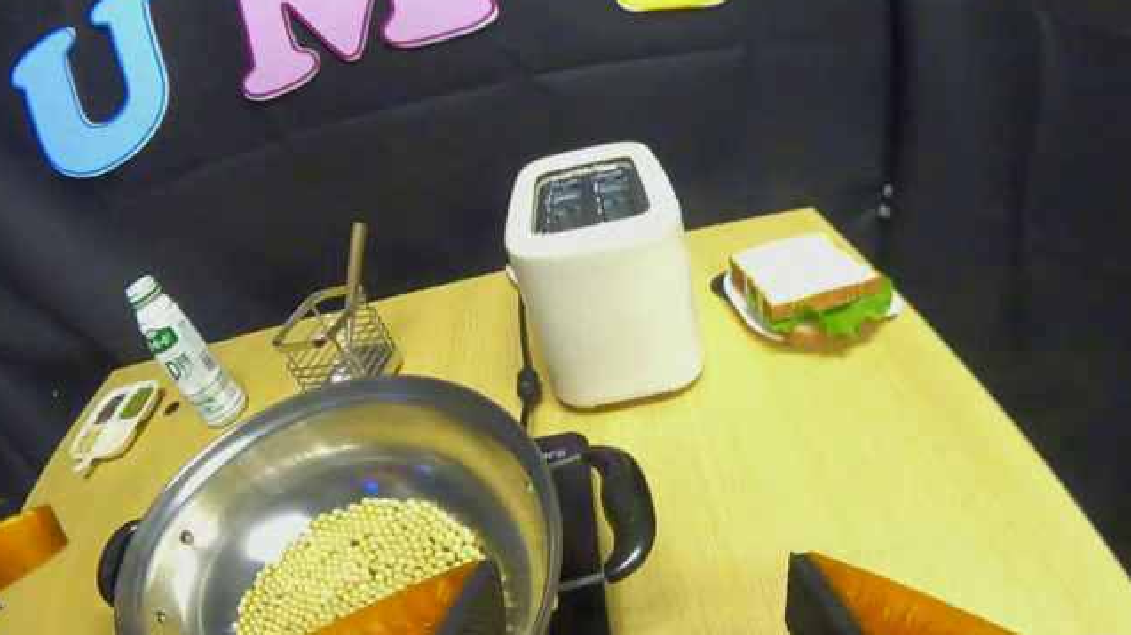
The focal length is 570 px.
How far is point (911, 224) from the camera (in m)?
0.912
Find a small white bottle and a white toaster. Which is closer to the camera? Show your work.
Small white bottle: at (203, 382), depth: about 49.4 cm
White toaster: at (599, 258), depth: about 37.5 cm
Depths: 37.5 < 49.4
Closer: white toaster
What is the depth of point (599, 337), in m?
0.413
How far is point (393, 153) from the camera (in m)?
0.710
